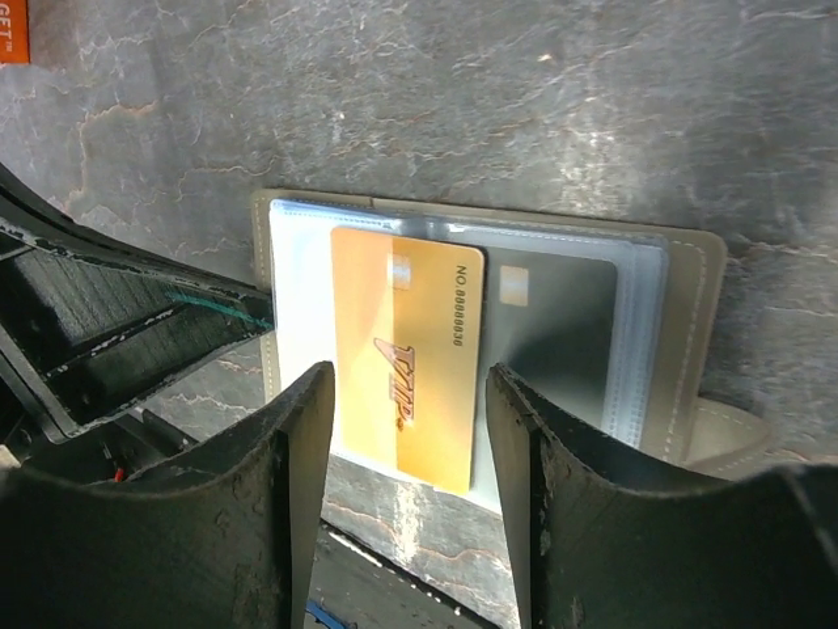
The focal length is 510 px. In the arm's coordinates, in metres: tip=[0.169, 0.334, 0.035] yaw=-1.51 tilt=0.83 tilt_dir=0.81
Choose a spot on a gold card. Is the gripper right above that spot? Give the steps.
Gold card: at (409, 295)
Going straight down, the gripper lands at: (441, 358)
Error right in the picture: about -0.012 m
Error up in the picture: about 0.020 m
Picture right, in the arm's axes = (cos(yaw), sin(yaw)) = (cos(-1.51), sin(-1.51)) = (0.061, -0.998)
Picture up, in the arm's axes = (-sin(yaw), cos(yaw)) = (0.998, 0.061)
Move = error right * picture right + error up * picture up = -0.012 * (0.061, -0.998) + 0.020 * (0.998, 0.061) = (0.019, 0.013) m
Target = tip + move = (0.169, 0.334) + (0.019, 0.013) = (0.188, 0.347) m
Distance to move = sqrt(0.019^2 + 0.013^2) = 0.023 m
Lined up (within 0.02 m)? 0.023 >= 0.02, so no
